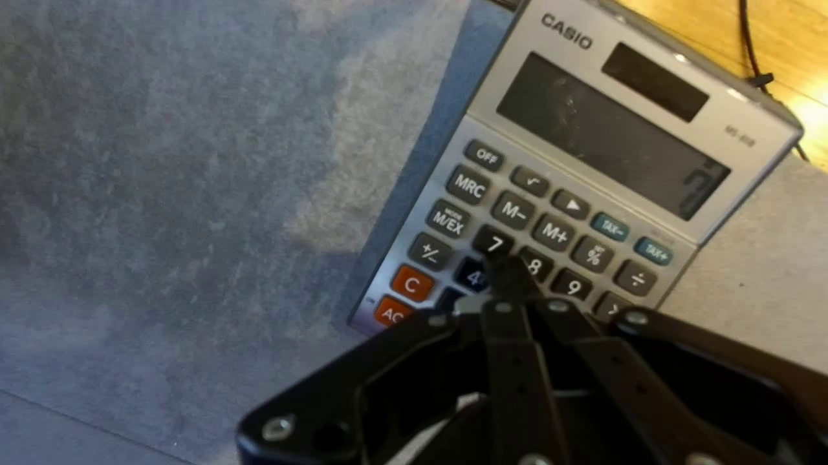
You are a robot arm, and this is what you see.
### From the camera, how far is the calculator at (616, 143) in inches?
6.6 inches or so.

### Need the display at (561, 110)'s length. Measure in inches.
Somewhere around 3.3 inches.

